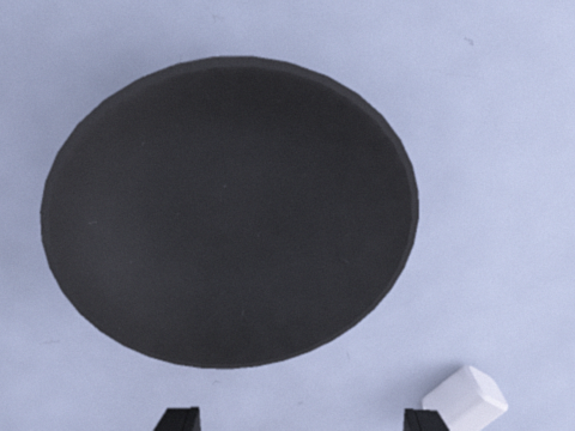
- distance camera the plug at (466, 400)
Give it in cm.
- 31.0 cm.
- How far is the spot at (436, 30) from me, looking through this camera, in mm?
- 209 mm.
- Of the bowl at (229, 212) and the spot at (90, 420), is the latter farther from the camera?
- Yes.
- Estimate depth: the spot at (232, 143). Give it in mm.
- 219 mm.
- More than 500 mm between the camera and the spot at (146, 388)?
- No.
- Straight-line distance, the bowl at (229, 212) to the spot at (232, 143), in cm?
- 3.5 cm.
